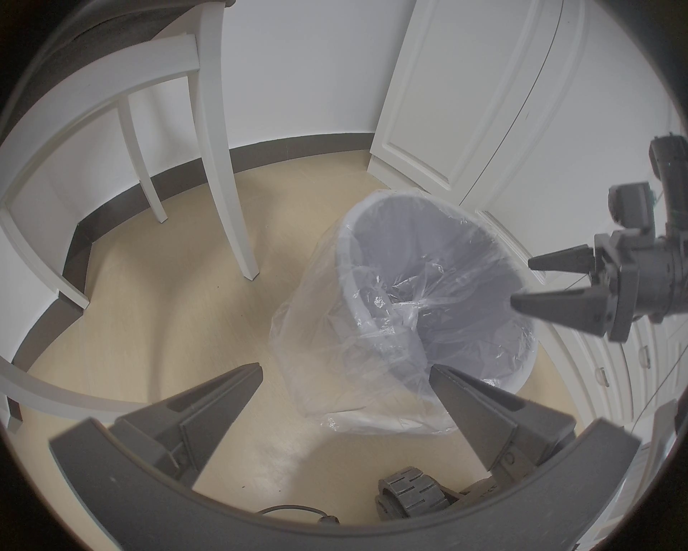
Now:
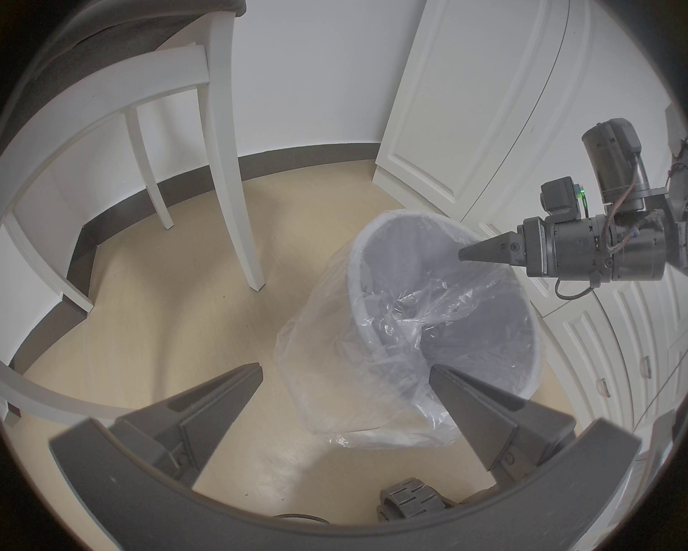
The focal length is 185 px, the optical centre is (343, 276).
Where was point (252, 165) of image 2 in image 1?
[245, 156]
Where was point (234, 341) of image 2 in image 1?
[229, 331]
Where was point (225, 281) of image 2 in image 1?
[219, 271]
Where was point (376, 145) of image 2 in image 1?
[370, 135]
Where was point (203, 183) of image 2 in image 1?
[197, 176]
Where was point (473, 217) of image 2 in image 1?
[469, 204]
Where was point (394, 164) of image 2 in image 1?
[389, 153]
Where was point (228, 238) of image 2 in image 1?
[222, 229]
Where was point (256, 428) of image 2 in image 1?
[252, 418]
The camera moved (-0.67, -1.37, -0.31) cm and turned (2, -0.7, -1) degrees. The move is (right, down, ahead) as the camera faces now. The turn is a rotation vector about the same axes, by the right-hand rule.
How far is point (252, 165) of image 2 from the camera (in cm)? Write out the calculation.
Same point in image 1: (245, 156)
Lens distortion: too large to triangulate
Estimated depth ≈ 56.6 cm
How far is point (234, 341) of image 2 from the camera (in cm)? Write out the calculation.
Same point in image 1: (229, 331)
Lens distortion: too large to triangulate
Estimated depth ≈ 30.0 cm
